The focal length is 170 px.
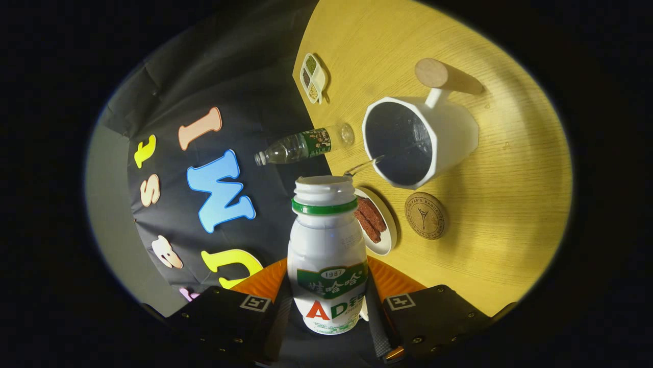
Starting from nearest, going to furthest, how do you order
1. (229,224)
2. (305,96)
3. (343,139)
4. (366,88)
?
(366,88) → (343,139) → (305,96) → (229,224)

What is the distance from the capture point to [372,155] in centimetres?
14.7

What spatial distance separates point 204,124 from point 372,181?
2.790 ft

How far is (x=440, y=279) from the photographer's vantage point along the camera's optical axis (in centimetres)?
24.0

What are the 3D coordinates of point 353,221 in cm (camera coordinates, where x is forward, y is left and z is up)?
(10.5, -1.4, -2.3)

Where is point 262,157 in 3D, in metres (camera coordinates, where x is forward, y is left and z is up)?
(0.311, 0.137, 0.076)

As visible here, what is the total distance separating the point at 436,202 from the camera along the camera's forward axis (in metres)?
0.211

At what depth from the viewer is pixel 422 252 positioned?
0.288 meters

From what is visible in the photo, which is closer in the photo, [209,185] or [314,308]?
[314,308]

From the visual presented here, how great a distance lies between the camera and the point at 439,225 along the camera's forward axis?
218mm

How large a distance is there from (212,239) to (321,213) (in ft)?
2.571

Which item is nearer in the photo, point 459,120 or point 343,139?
point 459,120

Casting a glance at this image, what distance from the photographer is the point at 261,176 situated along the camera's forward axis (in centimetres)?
65.6

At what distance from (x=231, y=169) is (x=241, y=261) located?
47.2 cm

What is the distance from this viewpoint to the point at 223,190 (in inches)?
24.61

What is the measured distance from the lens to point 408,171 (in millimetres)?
131

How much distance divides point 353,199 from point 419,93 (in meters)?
0.191

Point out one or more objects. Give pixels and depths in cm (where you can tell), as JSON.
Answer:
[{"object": "small white three-part dish", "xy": [312, 78], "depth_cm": 39.1}, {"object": "round white plate", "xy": [386, 244], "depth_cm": 34.5}, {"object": "clear plastic water bottle", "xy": [306, 145]}, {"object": "counter", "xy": [510, 153]}]
